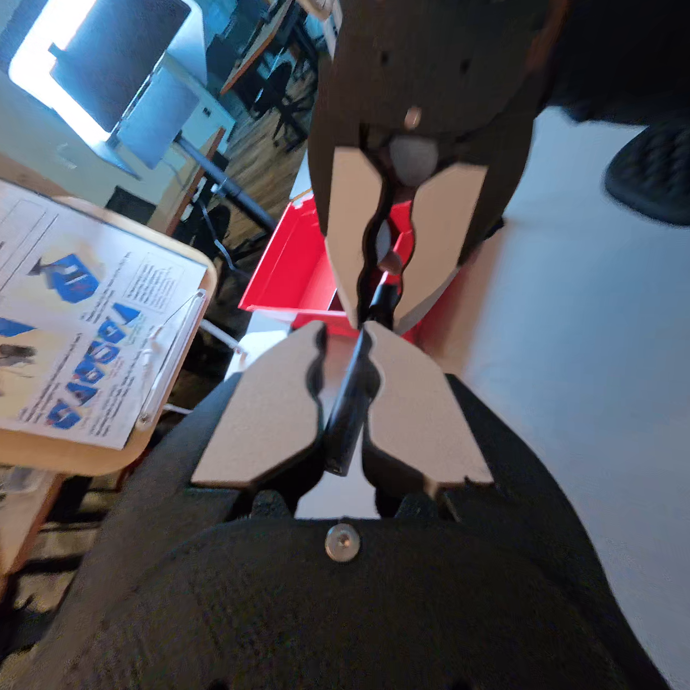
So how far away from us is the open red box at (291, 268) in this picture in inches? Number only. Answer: 21.1
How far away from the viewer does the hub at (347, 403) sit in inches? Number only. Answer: 4.9
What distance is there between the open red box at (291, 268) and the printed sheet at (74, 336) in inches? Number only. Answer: 12.7
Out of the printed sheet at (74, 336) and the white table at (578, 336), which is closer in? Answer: white table
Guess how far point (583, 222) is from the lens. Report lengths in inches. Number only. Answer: 11.8
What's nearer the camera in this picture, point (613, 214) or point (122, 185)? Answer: point (613, 214)
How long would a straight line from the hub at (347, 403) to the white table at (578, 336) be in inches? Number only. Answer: 10.1
